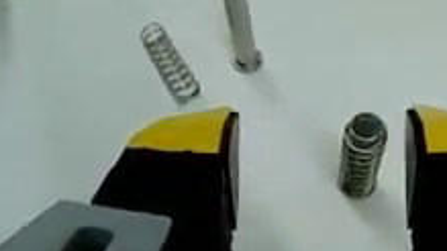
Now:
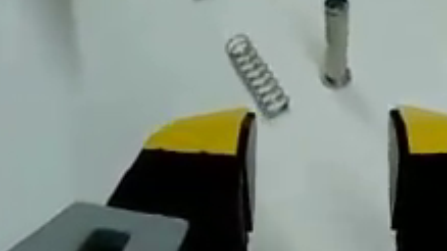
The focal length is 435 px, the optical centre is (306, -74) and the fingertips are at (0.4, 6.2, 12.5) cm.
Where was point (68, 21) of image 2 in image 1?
[4, 22]
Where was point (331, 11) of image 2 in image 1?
out of view
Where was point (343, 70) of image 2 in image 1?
[253, 53]
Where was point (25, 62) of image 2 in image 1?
out of view
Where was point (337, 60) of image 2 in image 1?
[244, 43]
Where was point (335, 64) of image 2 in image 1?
[243, 47]
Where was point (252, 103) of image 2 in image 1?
[168, 91]
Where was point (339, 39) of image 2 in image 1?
[241, 22]
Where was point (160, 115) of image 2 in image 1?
[111, 115]
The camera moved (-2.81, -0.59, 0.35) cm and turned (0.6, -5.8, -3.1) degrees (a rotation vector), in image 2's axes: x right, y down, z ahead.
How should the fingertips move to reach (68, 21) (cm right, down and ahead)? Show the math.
In image 1: (4, 22)
Lens distortion: too large to triangulate
Estimated depth: about 26.3 cm
Right of the camera: about -16.5 cm
Down from the camera: about 6.6 cm
Offset = (right, down, depth) - fingertips = (-16.5, 6.6, 26.3) - (0.4, 6.2, 12.5) = (-16.9, 0.4, 13.8) cm
Would closing now pinch that exact spot? no
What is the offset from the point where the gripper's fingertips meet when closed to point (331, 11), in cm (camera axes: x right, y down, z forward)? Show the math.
In image 1: out of view, so can't triangulate
Estimated depth: about 19.2 cm
Right of the camera = (x - centre x) * depth / focal length = (331 - 306) * 19.2 / 435 = 1.1 cm
Down from the camera = (y - centre y) * depth / focal length = (11 - (-74)) * 19.2 / 435 = 3.8 cm
Offset = (right, down, depth) - fingertips = (1.1, 3.8, 19.2) - (0.4, 6.2, 12.5) = (0.7, -2.4, 6.7) cm
Would closing now pinch that exact spot? no
